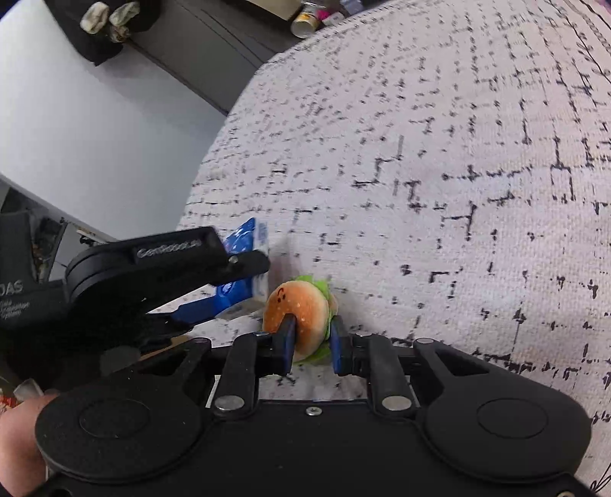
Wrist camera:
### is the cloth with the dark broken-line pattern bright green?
No, the cloth is whitish with dark broken lines.

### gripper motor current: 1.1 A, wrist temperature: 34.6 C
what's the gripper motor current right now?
The gripper motor current is 1.1 A.

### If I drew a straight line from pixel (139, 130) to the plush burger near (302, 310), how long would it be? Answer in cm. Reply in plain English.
In the real scene, pixel (139, 130) and the plush burger near (302, 310) are separated by 143.8 cm, point to point.

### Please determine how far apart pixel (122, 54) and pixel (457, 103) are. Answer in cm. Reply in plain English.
Taking depth into account, pixel (122, 54) and pixel (457, 103) are 160.2 cm apart.

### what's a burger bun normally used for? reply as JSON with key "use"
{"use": "holding a burger's fillings so it can be eaten by hand"}

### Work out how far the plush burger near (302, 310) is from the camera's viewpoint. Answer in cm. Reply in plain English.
By my estimate, the plush burger near (302, 310) is 13.6 cm from the camera.

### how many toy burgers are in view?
just one

